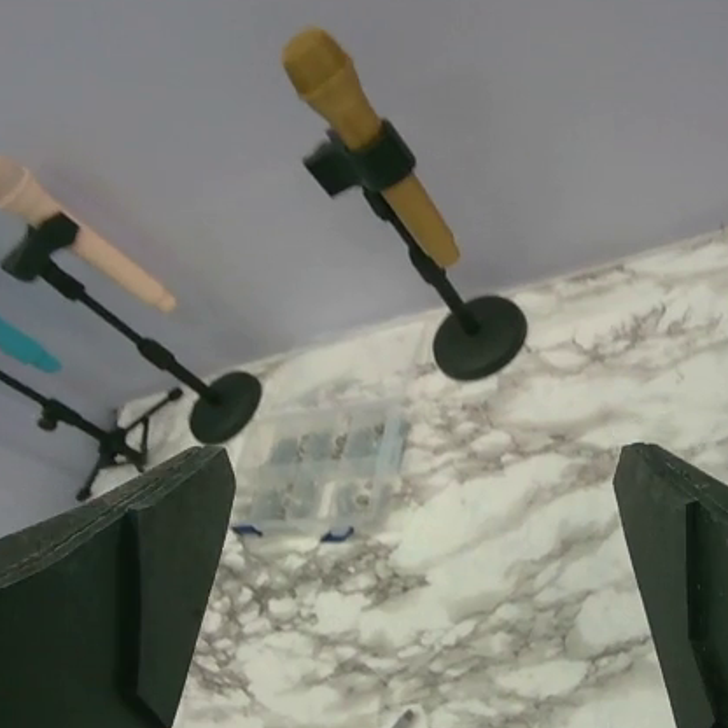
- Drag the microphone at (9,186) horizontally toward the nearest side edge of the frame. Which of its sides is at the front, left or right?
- Left
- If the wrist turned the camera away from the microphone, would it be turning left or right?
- Right
